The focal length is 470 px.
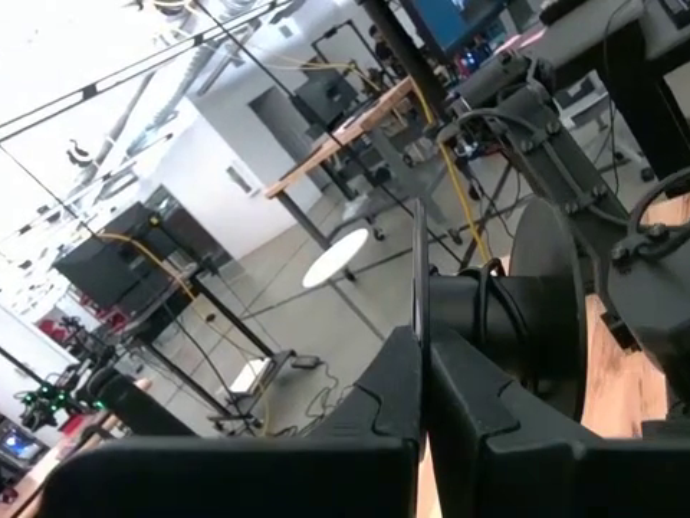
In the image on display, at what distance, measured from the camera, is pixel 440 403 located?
80 mm

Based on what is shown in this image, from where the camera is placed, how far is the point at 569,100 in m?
2.06

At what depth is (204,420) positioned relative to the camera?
326.8cm

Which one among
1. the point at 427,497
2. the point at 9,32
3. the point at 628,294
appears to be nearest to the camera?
the point at 628,294

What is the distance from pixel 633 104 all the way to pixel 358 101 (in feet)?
10.08

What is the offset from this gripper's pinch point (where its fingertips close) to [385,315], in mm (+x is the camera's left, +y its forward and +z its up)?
(-240, 2779, -333)

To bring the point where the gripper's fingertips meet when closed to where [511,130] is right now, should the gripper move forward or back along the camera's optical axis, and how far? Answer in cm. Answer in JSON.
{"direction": "forward", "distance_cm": 27.1}

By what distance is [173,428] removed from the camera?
1879mm

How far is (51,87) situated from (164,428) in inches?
117.78

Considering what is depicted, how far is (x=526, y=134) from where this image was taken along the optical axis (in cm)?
37.1

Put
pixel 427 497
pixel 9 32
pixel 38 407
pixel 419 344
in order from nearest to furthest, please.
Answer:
pixel 419 344 → pixel 427 497 → pixel 38 407 → pixel 9 32

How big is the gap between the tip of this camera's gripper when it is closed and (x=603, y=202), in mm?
301

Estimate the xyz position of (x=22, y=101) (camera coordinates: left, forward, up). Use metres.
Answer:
(2.307, 3.512, 1.129)

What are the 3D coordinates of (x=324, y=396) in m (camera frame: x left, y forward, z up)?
(0.112, 2.610, -0.767)

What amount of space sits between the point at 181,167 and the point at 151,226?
2912 mm

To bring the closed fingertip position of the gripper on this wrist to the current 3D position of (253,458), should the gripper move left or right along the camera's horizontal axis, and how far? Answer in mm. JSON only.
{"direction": "left", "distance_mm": 25}

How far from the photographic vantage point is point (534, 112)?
1.211 feet

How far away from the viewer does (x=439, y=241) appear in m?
3.18

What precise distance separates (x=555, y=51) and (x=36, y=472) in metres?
2.76

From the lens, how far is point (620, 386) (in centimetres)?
51.8

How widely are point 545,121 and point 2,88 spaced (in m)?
4.19

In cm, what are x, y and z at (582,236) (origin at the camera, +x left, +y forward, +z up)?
(-18.3, 34.4, 1.7)

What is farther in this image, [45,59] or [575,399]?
[45,59]

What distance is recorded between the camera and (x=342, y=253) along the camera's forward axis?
2.17 metres

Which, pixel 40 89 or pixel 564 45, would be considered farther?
pixel 40 89

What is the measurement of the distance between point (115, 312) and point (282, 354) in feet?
3.39
